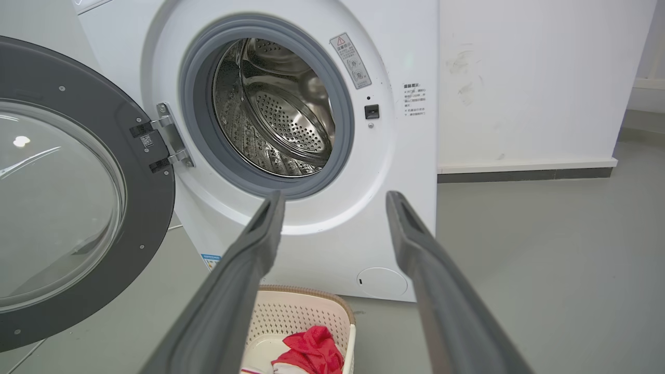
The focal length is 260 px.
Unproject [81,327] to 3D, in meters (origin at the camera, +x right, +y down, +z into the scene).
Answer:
(-0.755, 0.436, 0.736)

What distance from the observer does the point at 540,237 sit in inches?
28.75

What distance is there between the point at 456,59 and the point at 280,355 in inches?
39.14

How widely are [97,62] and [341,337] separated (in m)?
0.71

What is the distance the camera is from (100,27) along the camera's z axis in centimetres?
42.9

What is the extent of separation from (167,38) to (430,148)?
48.2 cm

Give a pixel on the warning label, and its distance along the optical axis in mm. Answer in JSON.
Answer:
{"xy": [351, 60], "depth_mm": 383}

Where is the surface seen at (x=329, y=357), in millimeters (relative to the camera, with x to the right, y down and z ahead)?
(0, 324, 473)

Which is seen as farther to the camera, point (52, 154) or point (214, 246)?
point (214, 246)

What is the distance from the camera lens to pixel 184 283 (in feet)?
2.73

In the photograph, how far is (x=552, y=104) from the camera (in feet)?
2.72

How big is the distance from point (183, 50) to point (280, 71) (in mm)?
372

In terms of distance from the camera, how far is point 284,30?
38.0cm

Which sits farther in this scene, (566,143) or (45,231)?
(566,143)

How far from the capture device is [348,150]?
46.1 cm

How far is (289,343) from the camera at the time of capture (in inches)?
21.42

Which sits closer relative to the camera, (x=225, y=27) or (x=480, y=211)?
(x=225, y=27)

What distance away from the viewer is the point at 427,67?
1.134 feet
